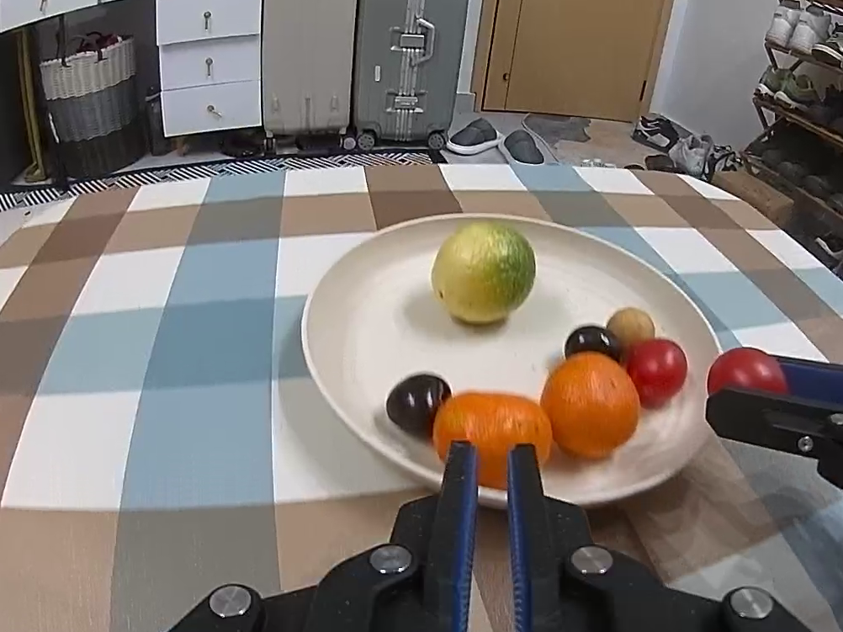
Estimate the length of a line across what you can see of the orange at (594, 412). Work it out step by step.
True size ≈ 3.9 cm
Opposite edges: (562, 363), (618, 447)
Apparent size = √((618 - 562)² + (447 - 363)²) = 101 px
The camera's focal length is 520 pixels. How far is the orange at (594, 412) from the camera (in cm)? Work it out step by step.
Distance from the camera = focal length · true size / apparent size = 520 · 3.9 / 101 = 20.1 cm
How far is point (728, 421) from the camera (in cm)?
15.8
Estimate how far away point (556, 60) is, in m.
2.132
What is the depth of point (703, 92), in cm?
206.8
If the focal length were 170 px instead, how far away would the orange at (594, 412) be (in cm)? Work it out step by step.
Distance from the camera = focal length · true size / apparent size = 170 · 3.9 / 101 = 6.6 cm
